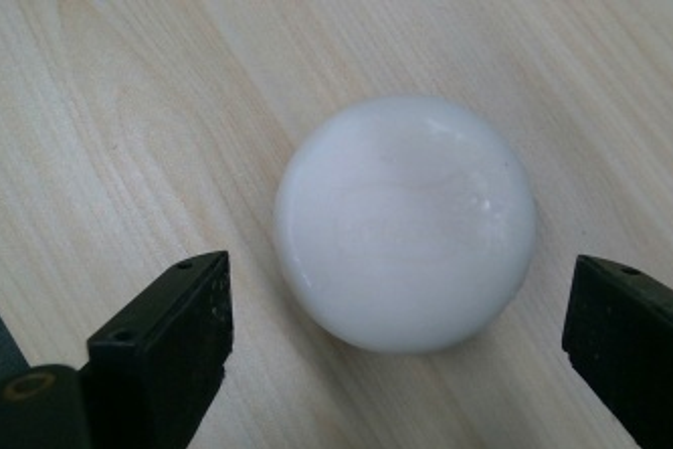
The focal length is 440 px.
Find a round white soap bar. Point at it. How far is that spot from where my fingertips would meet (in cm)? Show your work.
Where the fingertips would meet: at (389, 268), depth: about 11.2 cm
Round white soap bar: at (405, 205), depth: about 10.3 cm
Ahead = object depth - fingertip depth = 10.3 - 11.2 = -0.9 cm
Right of the fingertips: about 0.3 cm
Down from the fingertips: about -1.5 cm
Total distance = sqrt(ahead^2 + right^2 + down^2) = sqrt((-0.9)^2 + 0.3^2 + (-1.5)^2) = 1.8 cm
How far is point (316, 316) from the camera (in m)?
0.105
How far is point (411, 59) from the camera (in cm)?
14.2
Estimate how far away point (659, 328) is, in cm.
6.9
